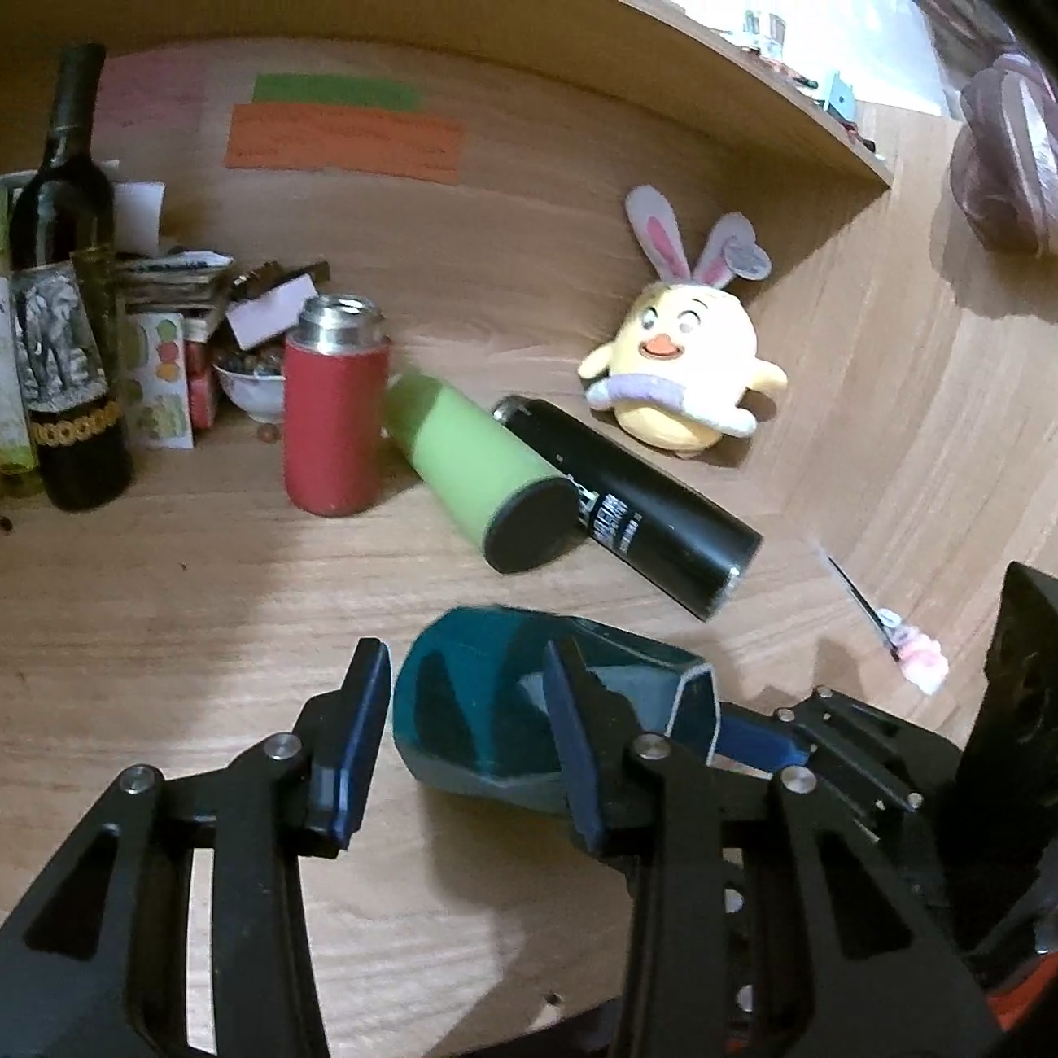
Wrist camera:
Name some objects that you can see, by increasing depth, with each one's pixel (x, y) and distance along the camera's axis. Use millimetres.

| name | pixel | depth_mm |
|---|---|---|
| red thermos bottle | [336, 365] | 247 |
| green tumbler | [506, 500] | 258 |
| black cylindrical bottle | [693, 550] | 267 |
| orange paper strip | [268, 135] | 300 |
| white bowl | [261, 398] | 356 |
| yellow duck plush toy | [676, 372] | 417 |

